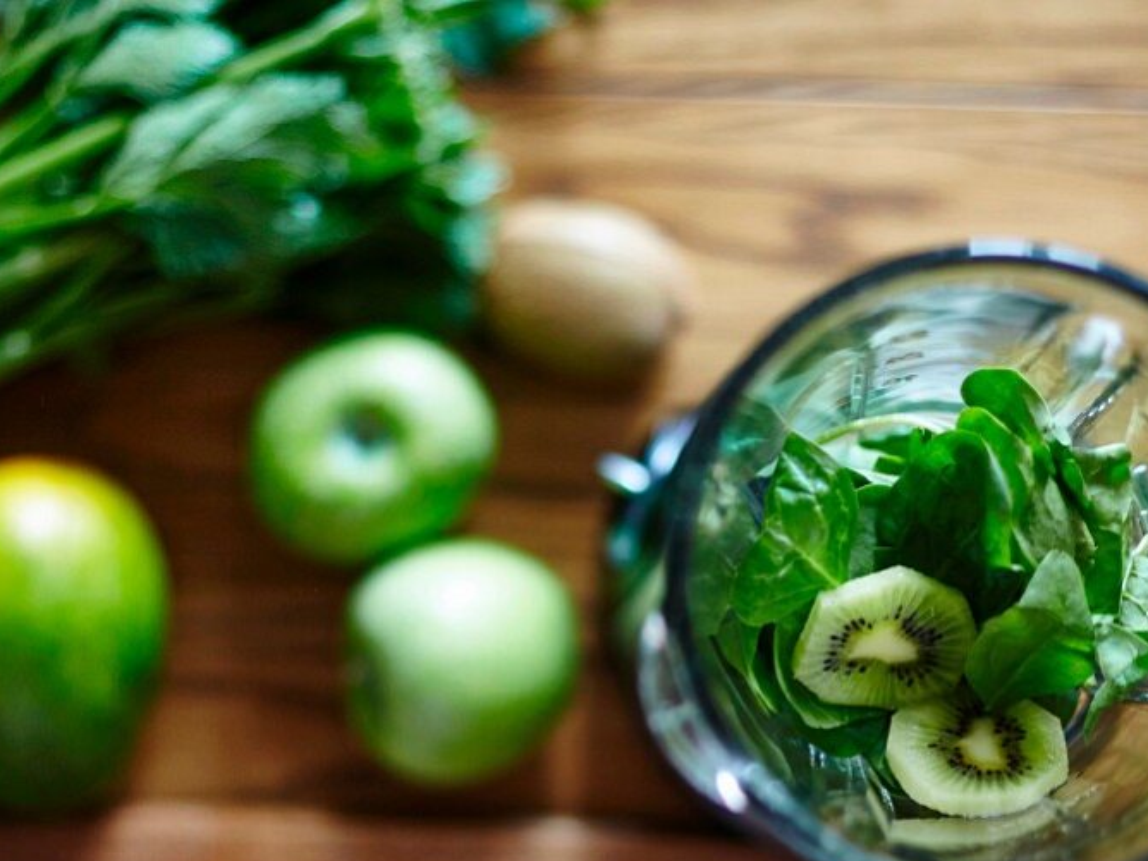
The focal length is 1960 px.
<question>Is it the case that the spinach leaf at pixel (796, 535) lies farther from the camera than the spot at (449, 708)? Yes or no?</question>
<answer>no</answer>
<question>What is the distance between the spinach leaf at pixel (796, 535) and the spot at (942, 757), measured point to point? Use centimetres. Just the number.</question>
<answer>7.0</answer>
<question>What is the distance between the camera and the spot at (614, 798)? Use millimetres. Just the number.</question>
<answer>748</answer>
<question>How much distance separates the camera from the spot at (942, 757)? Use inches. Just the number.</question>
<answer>20.5</answer>
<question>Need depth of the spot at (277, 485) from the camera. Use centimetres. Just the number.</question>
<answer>71.2</answer>
